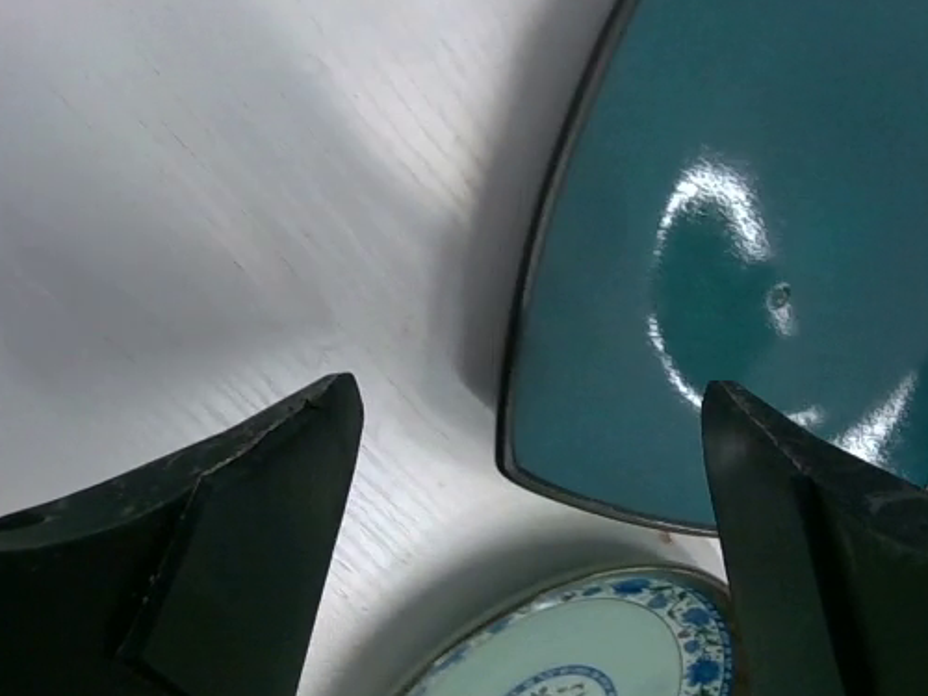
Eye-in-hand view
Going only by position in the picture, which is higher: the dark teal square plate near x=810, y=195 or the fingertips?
the dark teal square plate near x=810, y=195
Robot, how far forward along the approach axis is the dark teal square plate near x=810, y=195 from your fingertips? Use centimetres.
6.7 centimeters
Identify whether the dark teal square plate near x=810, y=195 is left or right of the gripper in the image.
right
